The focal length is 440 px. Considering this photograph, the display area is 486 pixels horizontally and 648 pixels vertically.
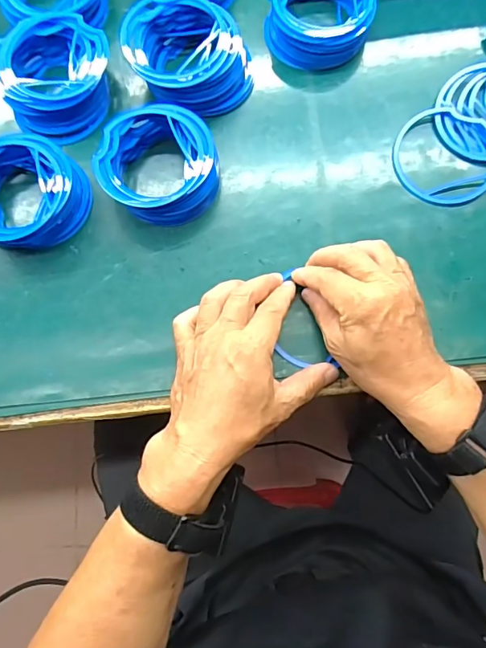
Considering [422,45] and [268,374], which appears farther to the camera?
[422,45]

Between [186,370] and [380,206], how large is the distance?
228 mm

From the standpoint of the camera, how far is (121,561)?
0.30m

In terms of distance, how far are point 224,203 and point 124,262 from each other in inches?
4.18

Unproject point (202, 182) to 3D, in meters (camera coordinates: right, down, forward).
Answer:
(-0.035, -0.122, 0.384)

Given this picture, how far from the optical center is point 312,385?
348mm

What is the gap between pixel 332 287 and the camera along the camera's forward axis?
0.33 metres

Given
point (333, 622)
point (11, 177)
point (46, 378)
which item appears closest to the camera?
point (333, 622)

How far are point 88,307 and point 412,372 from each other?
27.0 centimetres

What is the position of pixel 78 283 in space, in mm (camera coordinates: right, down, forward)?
(-146, -36, 393)

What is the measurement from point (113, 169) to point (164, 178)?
60mm

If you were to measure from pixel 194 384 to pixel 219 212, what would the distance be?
168mm

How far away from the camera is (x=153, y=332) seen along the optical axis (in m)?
0.38

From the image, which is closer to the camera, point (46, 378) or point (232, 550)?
point (46, 378)

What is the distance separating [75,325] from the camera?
0.39m

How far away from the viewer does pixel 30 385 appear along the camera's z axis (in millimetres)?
373

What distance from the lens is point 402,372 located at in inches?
12.36

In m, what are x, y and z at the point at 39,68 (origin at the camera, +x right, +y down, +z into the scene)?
(-0.203, -0.255, 0.442)

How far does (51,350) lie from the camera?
0.38 metres

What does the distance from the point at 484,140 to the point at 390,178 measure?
0.304 feet

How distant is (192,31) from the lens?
17.26 inches

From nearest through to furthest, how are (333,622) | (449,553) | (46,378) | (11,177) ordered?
(333,622) → (46,378) → (11,177) → (449,553)

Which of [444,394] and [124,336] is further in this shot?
[124,336]
